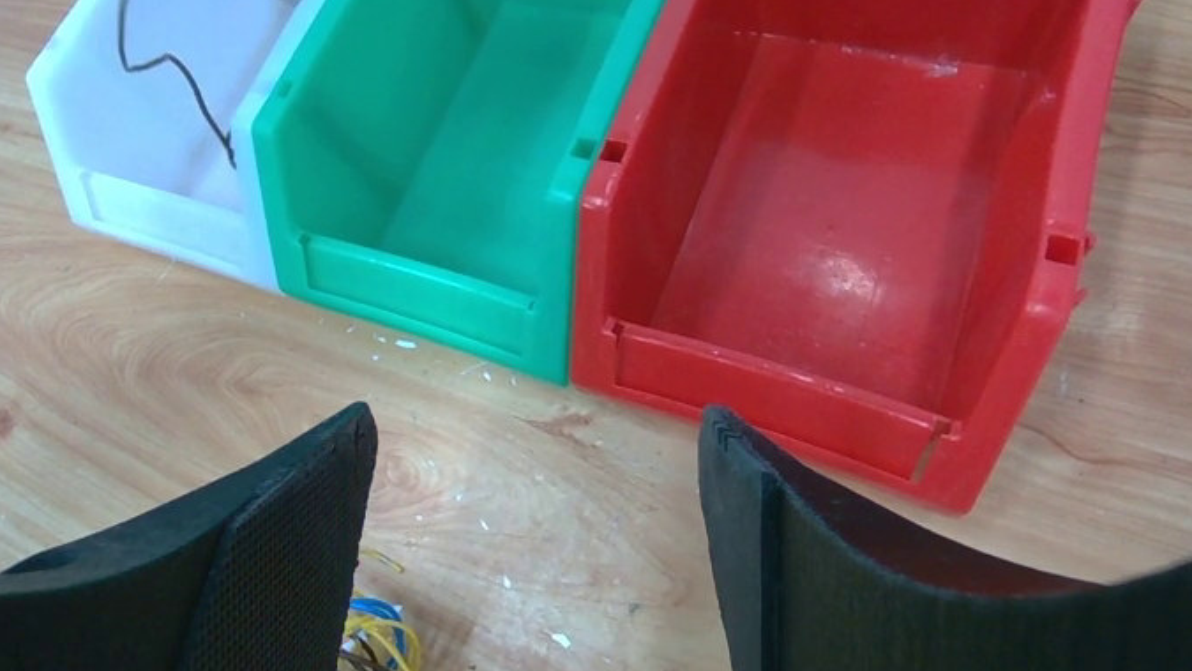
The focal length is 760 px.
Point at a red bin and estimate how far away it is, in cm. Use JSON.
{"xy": [843, 180], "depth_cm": 27.6}
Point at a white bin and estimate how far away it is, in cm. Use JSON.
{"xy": [225, 18], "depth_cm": 35.8}
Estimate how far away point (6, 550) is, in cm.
31.3
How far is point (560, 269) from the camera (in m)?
0.224
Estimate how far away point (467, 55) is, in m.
0.336
